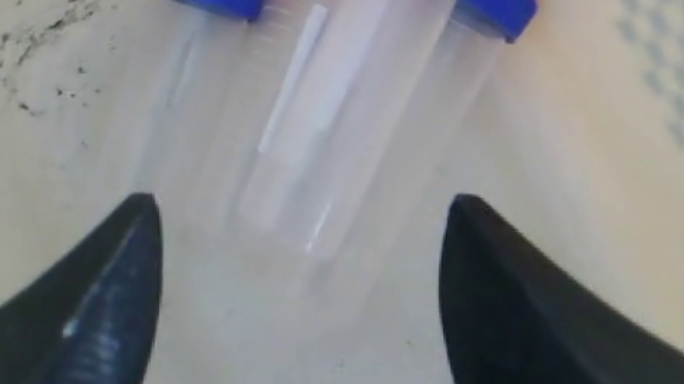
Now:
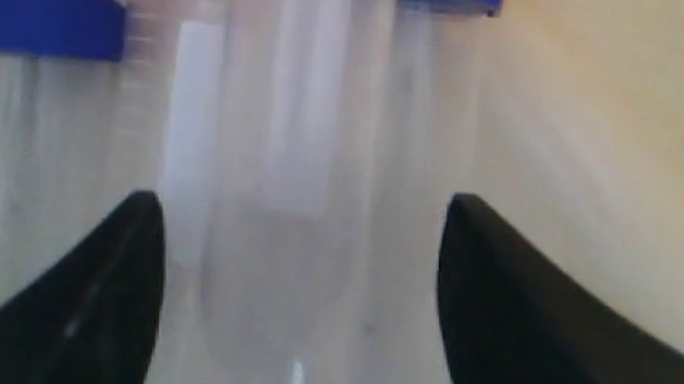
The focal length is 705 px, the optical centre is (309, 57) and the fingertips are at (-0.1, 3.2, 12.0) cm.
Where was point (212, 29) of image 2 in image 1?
[326, 12]
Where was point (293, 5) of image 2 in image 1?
[387, 5]
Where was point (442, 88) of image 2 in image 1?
[456, 84]
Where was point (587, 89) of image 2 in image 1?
[570, 109]
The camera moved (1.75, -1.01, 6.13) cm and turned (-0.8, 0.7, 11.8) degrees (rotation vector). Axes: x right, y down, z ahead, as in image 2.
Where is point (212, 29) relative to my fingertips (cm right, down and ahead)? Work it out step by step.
In image 1: (326, 12)
Lens distortion: small
Without the rotation = (326, 12) rotated by (0.8, -0.7, -11.8) degrees = (307, 1)
Shift in x = 307 - 212 = 95 px
Pixels from centre = 307 - 309 = -2 px
Depth = (focal length * move right - pixels from centre * move ahead) / shift = (705 * 1.75 - (-2) * 6.13) / 95 = (1233.75 - (-12.26)) / 95 = 1246.01 / 95 = 13.1 cm
Right of the camera = (x - centre x) * depth / focal length = (212 - 309) * 13.1 / 705 = -1.8 cm
Down from the camera = (y - centre y) * depth / focal length = (29 - 57) * 13.1 / 705 = -0.5 cm
Offset = (right, down, depth) - fingertips = (-1.8, -0.5, 13.1) - (-0.1, 3.2, 12.0) = (-1.7, -3.7, 1.1) cm
Between the fingers? no
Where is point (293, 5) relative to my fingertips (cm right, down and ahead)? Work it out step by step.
In image 1: (387, 5)
Lens distortion: small
Without the rotation = (387, 5) rotated by (0.8, -0.7, -11.8) degrees = (365, -19)
Shift in x = 365 - 293 = 72 px
Pixels from centre = 365 - 309 = 56 px
Depth = (focal length * move right - pixels from centre * move ahead) / shift = (705 * 1.75 - 56 * 6.13) / 72 = (1233.75 - 343.28) / 72 = 890.47 / 72 = 12.4 cm
Right of the camera = (x - centre x) * depth / focal length = (293 - 309) * 12.4 / 705 = -0.3 cm
Down from the camera = (y - centre y) * depth / focal length = (5 - 57) * 12.4 / 705 = -0.9 cm
Offset = (right, down, depth) - fingertips = (-0.3, -0.9, 12.4) - (-0.1, 3.2, 12.0) = (-0.2, -4.1, 0.4) cm
Between the fingers? no
